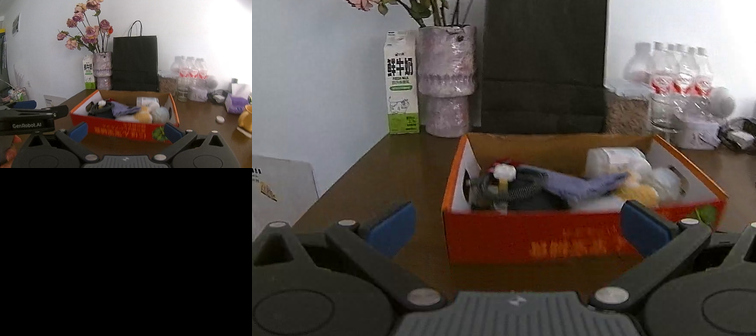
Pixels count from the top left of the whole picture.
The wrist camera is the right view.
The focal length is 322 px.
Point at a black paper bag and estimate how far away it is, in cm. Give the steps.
Location: (545, 60)
Edge pixels: (482, 58), (605, 61)
Span in the image = √((605 - 482)² + (61 - 58)²) = 123 px
Real span ≈ 24.8 cm
Distance from the camera = focal length × real span / span in the image = 322 × 24.8 / 123 = 64.9 cm
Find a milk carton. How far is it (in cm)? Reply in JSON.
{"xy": [402, 90], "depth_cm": 67.5}
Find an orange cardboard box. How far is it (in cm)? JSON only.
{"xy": [565, 236], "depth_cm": 31.0}
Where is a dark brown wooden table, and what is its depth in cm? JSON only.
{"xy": [384, 180], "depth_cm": 49.1}
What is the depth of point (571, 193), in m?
0.36
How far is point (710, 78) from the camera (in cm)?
70.4
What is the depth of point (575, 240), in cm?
31.2
